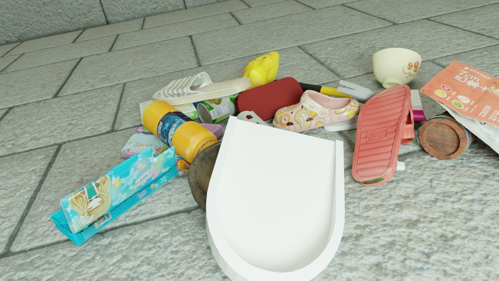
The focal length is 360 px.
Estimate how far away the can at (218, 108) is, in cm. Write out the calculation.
Edge pixels: (201, 122), (239, 93)
Physical span across the view ~ 12.1 cm
Apparent span = sqrt((239 - 201)**2 + (122 - 93)**2) = 48 px
Distance = focal length * physical span / apparent span = 360 * 12.1 / 48 = 90.8 cm
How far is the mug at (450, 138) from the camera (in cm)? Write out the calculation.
Edge pixels: (425, 121), (462, 153)
Physical span across the view ~ 9.2 cm
Apparent span = sqrt((462 - 425)**2 + (153 - 121)**2) = 49 px
Distance = focal length * physical span / apparent span = 360 * 9.2 / 49 = 67.6 cm
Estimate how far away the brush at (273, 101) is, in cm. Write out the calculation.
Edge pixels: (237, 111), (302, 89)
Physical span across the view ~ 17.1 cm
Apparent span = sqrt((302 - 237)**2 + (111 - 89)**2) = 69 px
Distance = focal length * physical span / apparent span = 360 * 17.1 / 69 = 89.2 cm
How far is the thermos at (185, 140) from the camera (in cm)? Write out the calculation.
Edge pixels: (151, 103), (199, 153)
Physical span across the view ~ 14.5 cm
Apparent span = sqrt((199 - 151)**2 + (153 - 103)**2) = 69 px
Distance = focal length * physical span / apparent span = 360 * 14.5 / 69 = 75.7 cm
